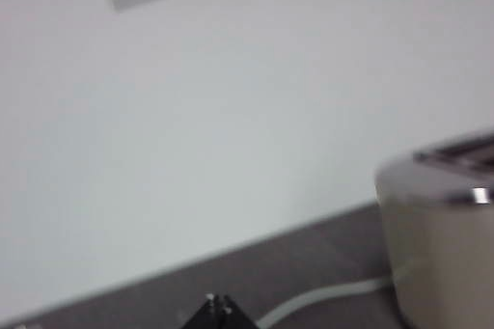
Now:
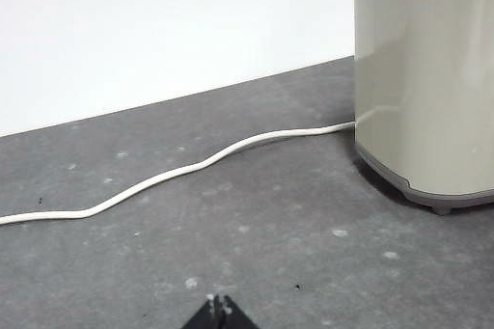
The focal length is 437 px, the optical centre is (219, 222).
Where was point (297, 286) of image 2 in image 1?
out of view
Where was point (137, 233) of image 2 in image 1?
out of view
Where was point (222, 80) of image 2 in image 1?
[264, 230]
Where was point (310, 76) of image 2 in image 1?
[345, 222]
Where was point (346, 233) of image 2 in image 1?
out of view
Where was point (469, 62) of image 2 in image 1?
[486, 264]
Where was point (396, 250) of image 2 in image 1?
out of view
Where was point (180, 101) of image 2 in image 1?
[229, 255]
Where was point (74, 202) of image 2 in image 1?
out of view
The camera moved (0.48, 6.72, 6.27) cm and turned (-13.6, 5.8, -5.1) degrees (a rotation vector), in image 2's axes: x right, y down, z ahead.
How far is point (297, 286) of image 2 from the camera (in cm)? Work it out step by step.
Same point in image 1: out of view, so can't triangulate
Depth by eye: about 30.7 cm
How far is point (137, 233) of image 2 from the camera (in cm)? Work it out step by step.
Same point in image 1: out of view, so can't triangulate
Depth by eye: about 40.0 cm
